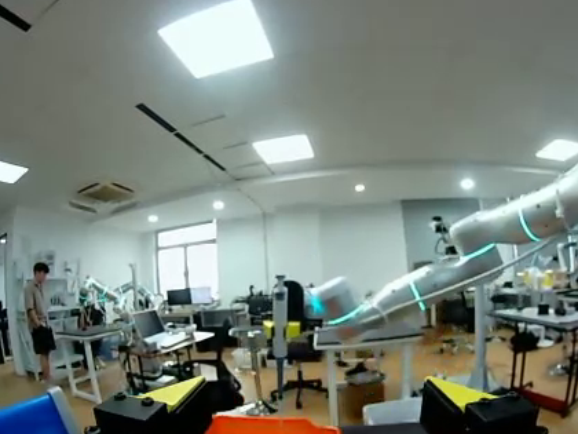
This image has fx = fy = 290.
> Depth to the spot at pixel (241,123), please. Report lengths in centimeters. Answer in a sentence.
From the viewpoint of this photo, the spot at pixel (241,123) is 270.2 cm away.
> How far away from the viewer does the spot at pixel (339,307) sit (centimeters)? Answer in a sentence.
In this image, the depth of the spot at pixel (339,307) is roughly 71.1 cm.
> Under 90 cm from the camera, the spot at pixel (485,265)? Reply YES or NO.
YES
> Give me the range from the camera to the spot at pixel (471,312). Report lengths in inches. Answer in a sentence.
The spot at pixel (471,312) appears at a camera distance of 137.9 in.
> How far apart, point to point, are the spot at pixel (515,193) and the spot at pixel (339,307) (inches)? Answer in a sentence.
The spot at pixel (515,193) and the spot at pixel (339,307) are 231.1 in apart.
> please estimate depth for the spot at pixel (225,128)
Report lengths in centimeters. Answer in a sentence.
The distance between the lens and the spot at pixel (225,128) is 277.0 cm.
